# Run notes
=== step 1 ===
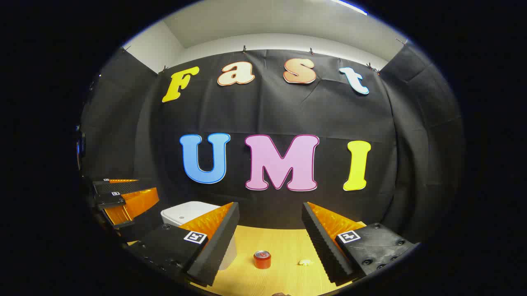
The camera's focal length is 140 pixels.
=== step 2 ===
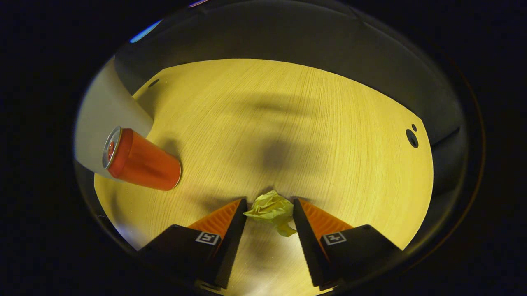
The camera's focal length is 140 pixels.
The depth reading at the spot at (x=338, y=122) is 18 cm.
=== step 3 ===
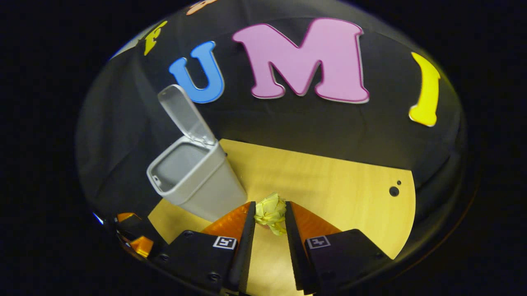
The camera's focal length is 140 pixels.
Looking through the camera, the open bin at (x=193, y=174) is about 22 cm away.
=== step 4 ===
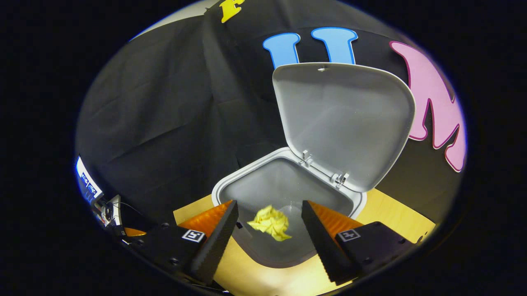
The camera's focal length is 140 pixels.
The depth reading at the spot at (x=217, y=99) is 60 cm.
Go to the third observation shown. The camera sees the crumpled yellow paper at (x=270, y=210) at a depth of 12 cm.
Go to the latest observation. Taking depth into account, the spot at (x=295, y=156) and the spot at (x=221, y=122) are 56 cm apart.
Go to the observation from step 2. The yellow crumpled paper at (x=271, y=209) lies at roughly 13 cm from the camera.
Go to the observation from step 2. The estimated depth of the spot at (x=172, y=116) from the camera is 19 cm.
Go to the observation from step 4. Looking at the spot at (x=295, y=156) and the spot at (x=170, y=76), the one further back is the spot at (x=170, y=76).
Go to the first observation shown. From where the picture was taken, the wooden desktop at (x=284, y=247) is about 55 cm away.
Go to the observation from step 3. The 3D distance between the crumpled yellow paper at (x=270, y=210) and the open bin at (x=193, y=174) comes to 18 cm.
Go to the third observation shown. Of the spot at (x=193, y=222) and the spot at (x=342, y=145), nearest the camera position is the spot at (x=193, y=222).
